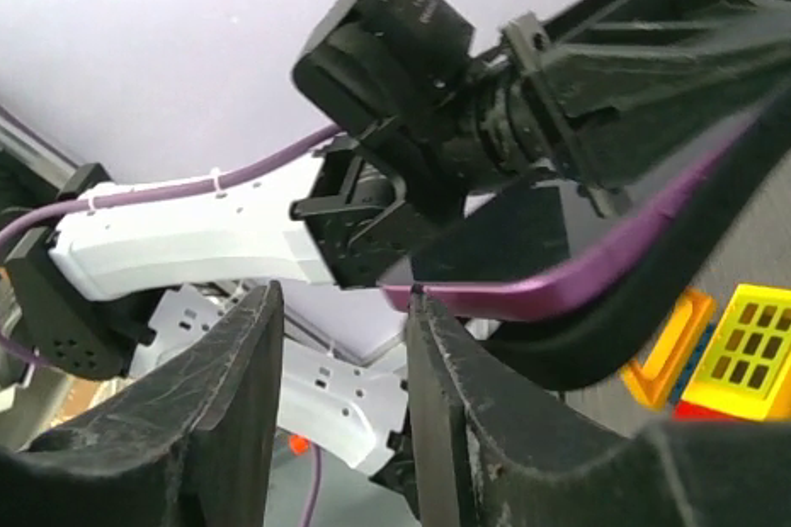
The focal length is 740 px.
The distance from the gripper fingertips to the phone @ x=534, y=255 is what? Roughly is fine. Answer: 40mm.
